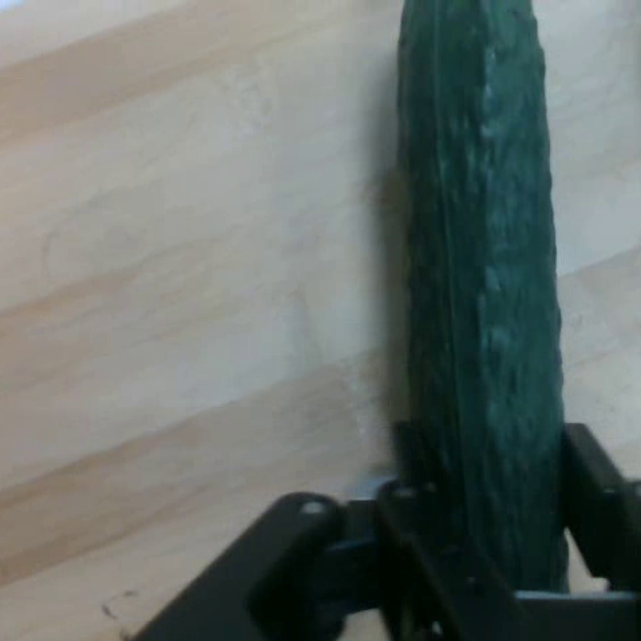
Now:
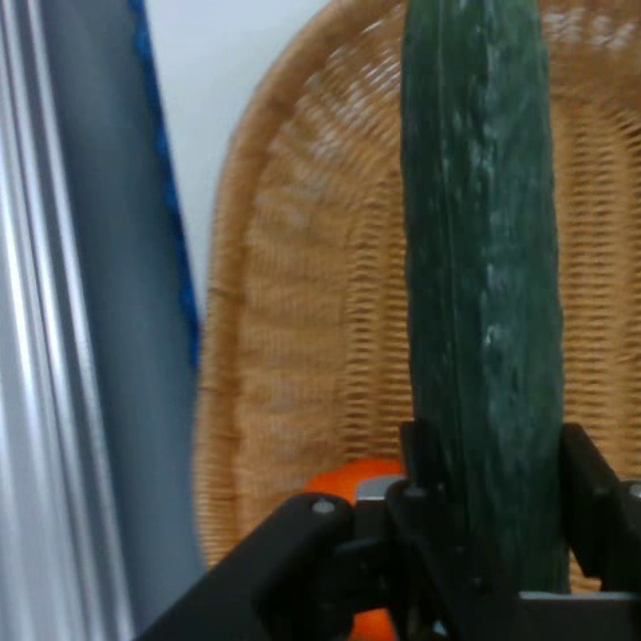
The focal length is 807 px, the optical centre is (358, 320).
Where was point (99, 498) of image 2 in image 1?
out of view
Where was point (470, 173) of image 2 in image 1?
moved
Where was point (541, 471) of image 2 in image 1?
moved
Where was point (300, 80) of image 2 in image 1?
out of view
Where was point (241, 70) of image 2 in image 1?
out of view
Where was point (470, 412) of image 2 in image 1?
moved
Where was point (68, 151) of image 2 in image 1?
out of view
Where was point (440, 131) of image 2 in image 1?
moved
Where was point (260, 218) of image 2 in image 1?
out of view
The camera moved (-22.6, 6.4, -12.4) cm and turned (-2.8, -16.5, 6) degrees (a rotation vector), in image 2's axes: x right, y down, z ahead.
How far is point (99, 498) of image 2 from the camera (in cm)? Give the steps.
Same point in image 1: out of view, so can't triangulate
Depth ≈ 60.5 cm
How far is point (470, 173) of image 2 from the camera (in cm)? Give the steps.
Same point in image 1: it moved, so can't triangulate
Depth ≈ 15.5 cm
